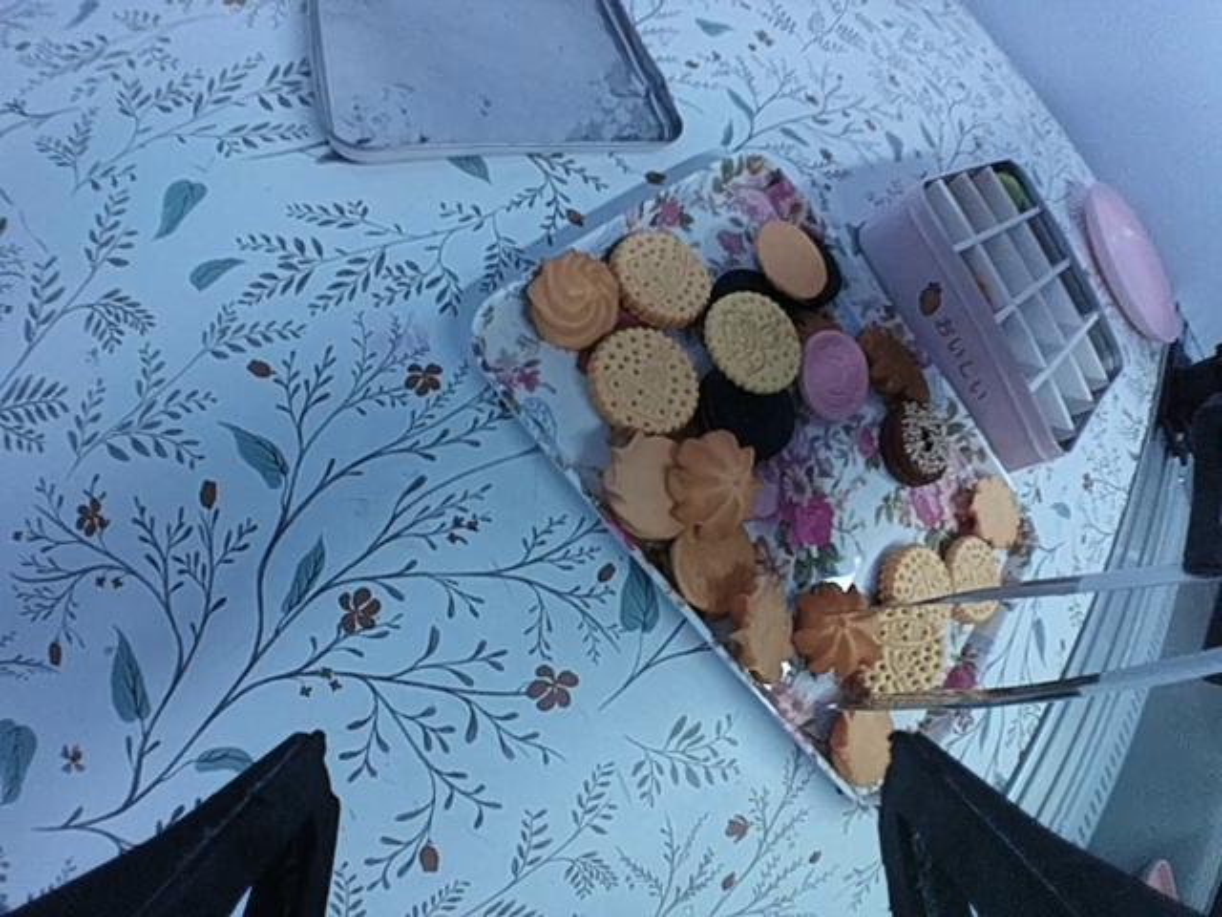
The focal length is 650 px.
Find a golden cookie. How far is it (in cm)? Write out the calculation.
Position in the image: (753, 344)
Endpoints: (729, 294), (777, 390)
Span in pixels = √((777 - 729)² + (390 - 294)²) = 107 px
Real span ≈ 4.7 cm
Distance from the camera = focal length × real span / span in pixels = 650 × 4.7 / 107 = 28.6 cm
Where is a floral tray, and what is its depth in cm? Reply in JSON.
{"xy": [842, 514], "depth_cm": 29.6}
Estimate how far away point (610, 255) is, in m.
0.280
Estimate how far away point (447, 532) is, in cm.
23.0
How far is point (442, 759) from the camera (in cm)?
20.8
